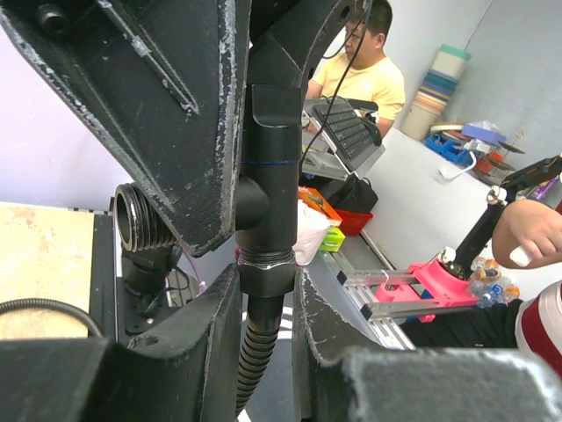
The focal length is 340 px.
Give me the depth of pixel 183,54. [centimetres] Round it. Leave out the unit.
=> 9
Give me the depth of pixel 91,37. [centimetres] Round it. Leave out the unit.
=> 9
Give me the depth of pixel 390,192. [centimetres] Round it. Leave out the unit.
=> 286
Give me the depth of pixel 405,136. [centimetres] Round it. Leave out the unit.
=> 278
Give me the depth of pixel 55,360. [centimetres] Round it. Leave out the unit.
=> 3
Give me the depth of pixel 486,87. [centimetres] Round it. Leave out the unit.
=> 240
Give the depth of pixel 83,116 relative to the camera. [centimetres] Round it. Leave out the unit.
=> 9
